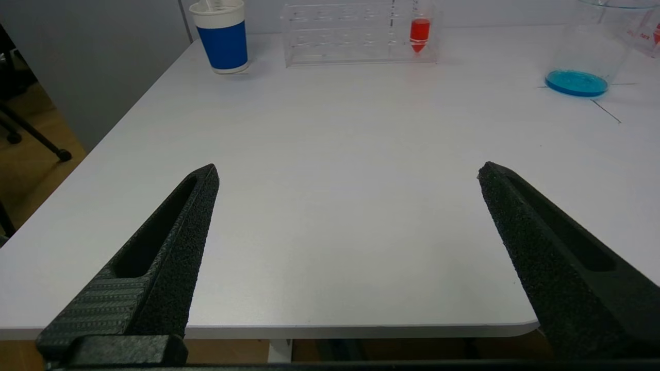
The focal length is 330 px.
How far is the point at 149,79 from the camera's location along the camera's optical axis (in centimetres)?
83.1

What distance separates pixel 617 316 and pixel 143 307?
0.311ft

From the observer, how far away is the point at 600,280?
0.236 ft

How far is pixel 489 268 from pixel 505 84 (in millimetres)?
318

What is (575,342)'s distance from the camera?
2.91 inches

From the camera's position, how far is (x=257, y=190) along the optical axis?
314 mm

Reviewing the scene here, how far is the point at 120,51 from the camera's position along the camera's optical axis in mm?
782

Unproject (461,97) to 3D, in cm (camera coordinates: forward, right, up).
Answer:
(43.2, 17.6, 11.2)

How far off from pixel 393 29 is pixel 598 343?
1.959 ft

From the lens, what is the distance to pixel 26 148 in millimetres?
1998

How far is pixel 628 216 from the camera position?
10.57 inches

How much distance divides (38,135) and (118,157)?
193.8 cm

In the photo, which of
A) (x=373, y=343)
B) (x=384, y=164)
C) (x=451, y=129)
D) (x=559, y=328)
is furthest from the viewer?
(x=451, y=129)

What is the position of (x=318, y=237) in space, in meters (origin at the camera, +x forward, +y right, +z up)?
(0.269, -0.007, -0.044)

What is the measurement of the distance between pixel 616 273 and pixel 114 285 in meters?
0.111

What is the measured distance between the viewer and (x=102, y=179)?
0.339 metres

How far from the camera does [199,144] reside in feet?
1.240

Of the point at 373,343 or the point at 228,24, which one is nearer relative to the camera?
the point at 373,343

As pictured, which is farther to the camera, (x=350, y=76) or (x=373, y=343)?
(x=350, y=76)

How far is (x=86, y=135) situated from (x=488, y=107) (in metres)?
1.077

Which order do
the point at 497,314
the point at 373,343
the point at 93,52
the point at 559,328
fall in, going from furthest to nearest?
the point at 93,52
the point at 373,343
the point at 497,314
the point at 559,328

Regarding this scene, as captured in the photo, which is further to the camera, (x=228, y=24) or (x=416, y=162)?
(x=228, y=24)

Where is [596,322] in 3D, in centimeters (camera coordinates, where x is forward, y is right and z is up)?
(6.8, 5.6, -2.9)
